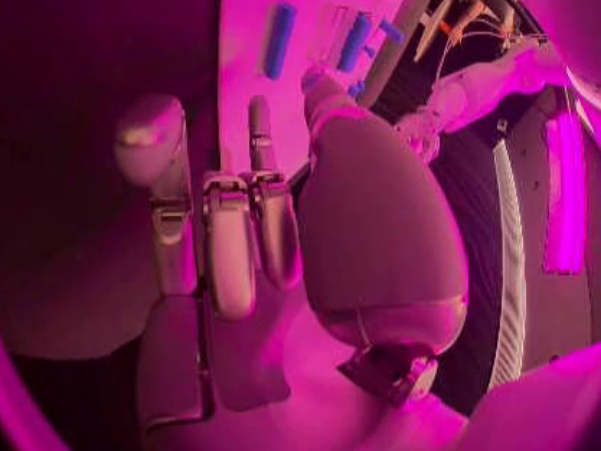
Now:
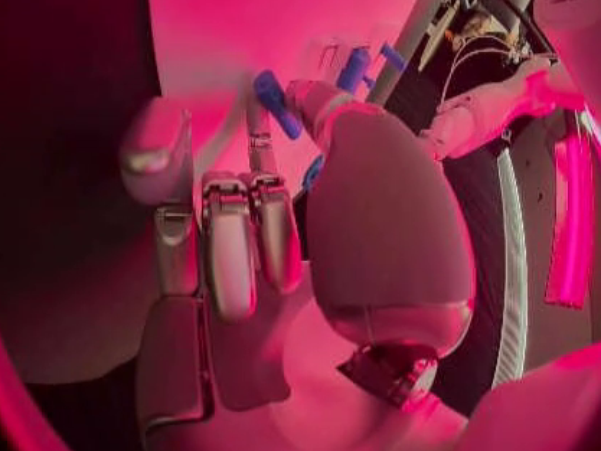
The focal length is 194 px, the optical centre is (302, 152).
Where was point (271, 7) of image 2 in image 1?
out of view
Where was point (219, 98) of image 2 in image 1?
[255, 34]
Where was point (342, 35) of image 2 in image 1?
[348, 3]
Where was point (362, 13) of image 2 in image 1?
out of view
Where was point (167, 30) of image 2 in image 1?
out of view
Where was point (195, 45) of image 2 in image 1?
out of view
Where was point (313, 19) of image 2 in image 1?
out of view
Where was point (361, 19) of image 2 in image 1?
out of view
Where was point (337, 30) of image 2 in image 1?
out of view
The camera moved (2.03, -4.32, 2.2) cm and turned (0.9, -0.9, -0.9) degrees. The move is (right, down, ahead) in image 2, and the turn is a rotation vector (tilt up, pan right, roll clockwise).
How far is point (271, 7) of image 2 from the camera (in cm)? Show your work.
Same point in image 1: out of view, so can't triangulate
Depth by eye: about 10.3 cm
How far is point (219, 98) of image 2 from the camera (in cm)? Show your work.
Same point in image 1: (255, 34)
Lens distortion: too large to triangulate
Depth by eye: about 11.5 cm
